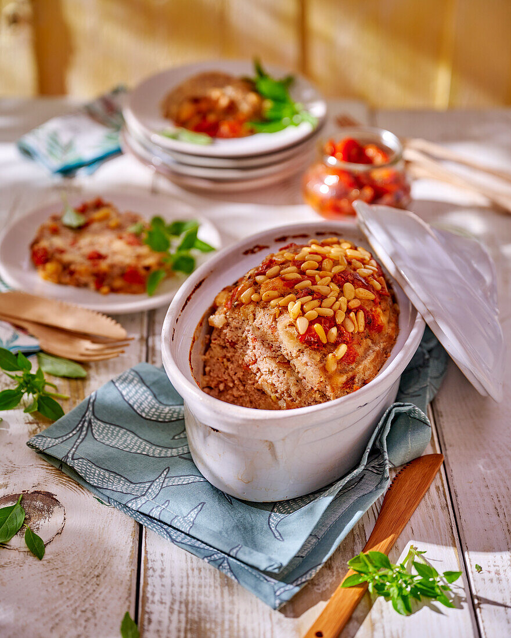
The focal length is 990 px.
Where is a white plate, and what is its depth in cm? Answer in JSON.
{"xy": [218, 148], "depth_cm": 98.2}
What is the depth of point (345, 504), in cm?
66.1
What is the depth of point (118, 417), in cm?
73.6
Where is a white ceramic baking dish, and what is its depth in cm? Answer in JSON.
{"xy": [274, 433], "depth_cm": 62.0}
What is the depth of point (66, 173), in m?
1.04
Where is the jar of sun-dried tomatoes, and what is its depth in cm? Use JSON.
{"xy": [357, 173], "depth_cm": 91.5}
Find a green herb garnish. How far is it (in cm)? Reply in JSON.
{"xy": [400, 579], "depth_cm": 62.2}
